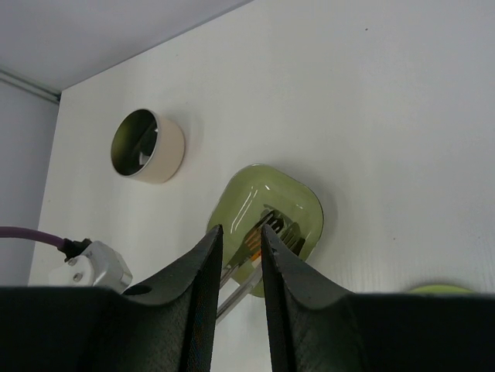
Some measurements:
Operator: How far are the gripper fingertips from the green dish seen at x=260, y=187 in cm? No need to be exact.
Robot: 26 centimetres.
